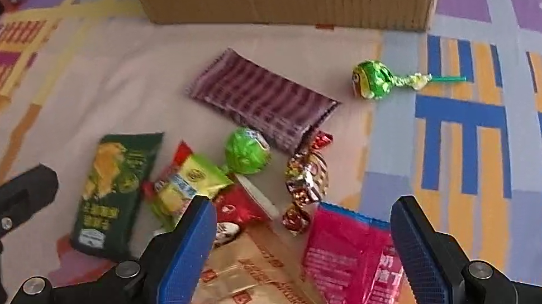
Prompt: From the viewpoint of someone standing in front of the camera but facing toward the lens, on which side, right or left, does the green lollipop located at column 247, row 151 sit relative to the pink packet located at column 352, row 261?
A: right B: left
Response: A: right

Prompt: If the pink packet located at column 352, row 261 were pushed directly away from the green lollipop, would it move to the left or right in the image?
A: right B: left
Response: A: right

